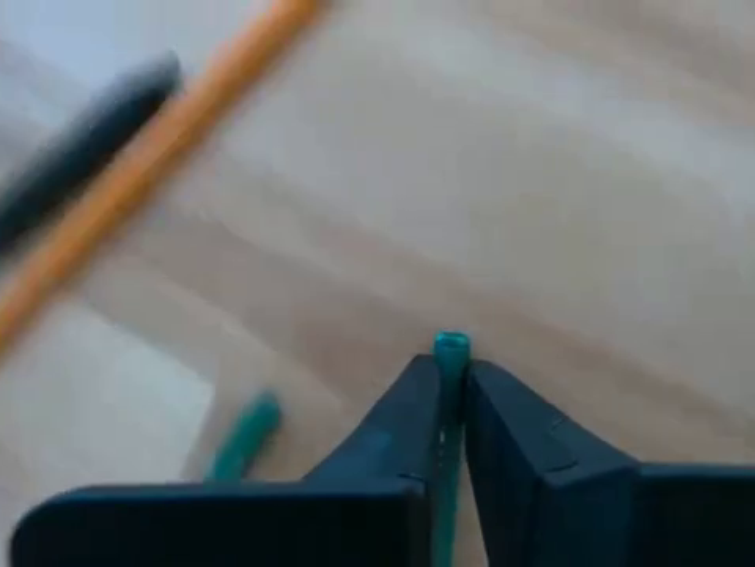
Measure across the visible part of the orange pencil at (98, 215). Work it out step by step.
Real span: about 1.2 cm
Edge pixels: (81, 199), (113, 229)
Span in pixels = sqrt((113 - 81)^2 + (229 - 199)^2) = 44 px
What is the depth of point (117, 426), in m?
0.13
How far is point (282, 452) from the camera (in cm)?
12.2
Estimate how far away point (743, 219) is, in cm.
10.3
